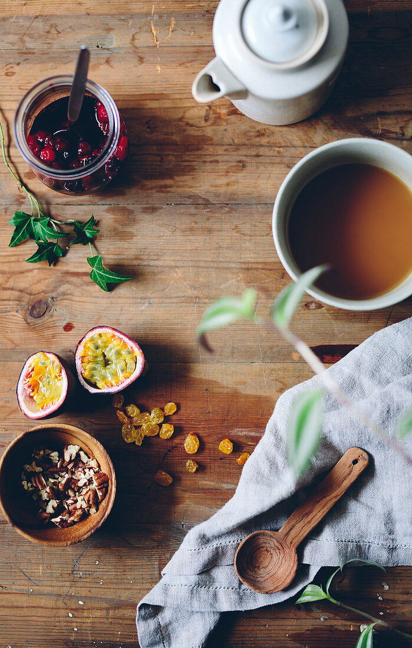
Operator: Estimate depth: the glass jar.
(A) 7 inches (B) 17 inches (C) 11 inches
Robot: B
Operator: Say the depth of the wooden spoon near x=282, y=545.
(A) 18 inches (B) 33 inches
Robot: A
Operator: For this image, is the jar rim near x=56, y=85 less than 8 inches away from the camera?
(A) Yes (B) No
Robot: B
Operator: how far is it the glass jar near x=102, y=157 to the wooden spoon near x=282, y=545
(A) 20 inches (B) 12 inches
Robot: B
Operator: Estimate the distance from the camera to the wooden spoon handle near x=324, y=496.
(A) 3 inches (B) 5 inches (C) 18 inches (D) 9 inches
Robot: C
